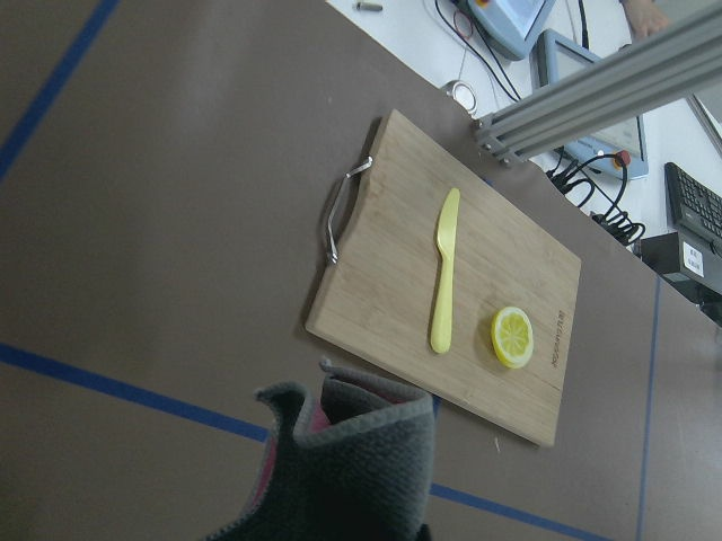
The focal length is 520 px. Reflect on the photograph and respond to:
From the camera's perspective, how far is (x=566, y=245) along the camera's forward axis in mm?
675

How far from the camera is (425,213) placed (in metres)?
0.511

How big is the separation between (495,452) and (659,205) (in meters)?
0.787

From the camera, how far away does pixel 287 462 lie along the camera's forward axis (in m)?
0.119

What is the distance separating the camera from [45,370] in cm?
31.9

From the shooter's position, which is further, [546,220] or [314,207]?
[546,220]

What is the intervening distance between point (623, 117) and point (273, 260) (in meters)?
0.366

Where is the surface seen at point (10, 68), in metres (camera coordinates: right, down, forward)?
(-0.225, -0.132, 0.335)

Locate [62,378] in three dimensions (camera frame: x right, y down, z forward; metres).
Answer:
(-0.185, 0.065, 0.324)

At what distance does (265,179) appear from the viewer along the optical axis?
16.95 inches

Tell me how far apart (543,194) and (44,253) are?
546 mm

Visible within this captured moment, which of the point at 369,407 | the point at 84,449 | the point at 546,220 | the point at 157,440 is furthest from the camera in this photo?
the point at 546,220

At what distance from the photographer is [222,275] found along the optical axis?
15.57 inches

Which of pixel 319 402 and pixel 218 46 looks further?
pixel 218 46

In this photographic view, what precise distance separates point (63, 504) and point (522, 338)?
0.418 meters

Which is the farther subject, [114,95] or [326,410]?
[114,95]

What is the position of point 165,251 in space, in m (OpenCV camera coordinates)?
(-0.140, -0.015, 0.373)

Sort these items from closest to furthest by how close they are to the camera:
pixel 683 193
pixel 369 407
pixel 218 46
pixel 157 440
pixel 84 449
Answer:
pixel 369 407, pixel 84 449, pixel 157 440, pixel 218 46, pixel 683 193

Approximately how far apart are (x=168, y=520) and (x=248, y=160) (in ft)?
0.882

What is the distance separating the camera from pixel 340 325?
433 millimetres

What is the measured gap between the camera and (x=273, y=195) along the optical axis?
17.05 inches

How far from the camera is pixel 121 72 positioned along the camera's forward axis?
376 millimetres

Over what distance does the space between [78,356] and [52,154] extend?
132 mm
